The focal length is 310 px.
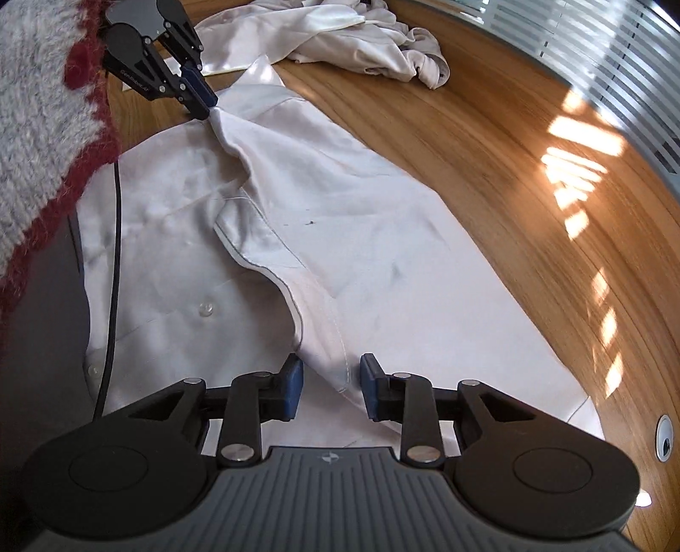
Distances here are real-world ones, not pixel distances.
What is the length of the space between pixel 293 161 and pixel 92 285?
209mm

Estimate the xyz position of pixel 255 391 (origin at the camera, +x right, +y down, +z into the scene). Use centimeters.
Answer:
(-2.0, 2.9, 8.3)

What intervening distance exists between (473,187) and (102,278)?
37.5 centimetres

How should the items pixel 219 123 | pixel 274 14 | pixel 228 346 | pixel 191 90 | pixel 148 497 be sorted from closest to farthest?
pixel 148 497
pixel 228 346
pixel 191 90
pixel 219 123
pixel 274 14

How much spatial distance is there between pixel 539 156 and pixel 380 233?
346mm

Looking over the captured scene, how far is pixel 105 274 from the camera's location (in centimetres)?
21.5

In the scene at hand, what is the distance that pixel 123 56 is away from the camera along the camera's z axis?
16.4cm

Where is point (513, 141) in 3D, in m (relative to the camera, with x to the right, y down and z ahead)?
(0.289, -0.222, 0.391)

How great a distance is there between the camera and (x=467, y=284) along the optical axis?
24.4 centimetres

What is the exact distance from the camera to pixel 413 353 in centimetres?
20.7

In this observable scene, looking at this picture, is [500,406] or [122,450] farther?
[500,406]

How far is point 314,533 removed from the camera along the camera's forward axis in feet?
0.122

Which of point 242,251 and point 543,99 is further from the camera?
point 543,99

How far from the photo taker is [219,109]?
285mm

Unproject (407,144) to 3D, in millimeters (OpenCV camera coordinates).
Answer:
(95, -166, 338)

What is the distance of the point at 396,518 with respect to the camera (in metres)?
0.039

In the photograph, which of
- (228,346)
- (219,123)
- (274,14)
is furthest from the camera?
(274,14)

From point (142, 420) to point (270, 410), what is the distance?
0.130 ft

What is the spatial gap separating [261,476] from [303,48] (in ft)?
1.808

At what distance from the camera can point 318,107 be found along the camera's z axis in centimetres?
35.9

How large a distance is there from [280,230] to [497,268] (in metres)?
0.194

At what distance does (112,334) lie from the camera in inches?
7.38

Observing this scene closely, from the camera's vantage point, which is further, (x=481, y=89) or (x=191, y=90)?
(x=481, y=89)
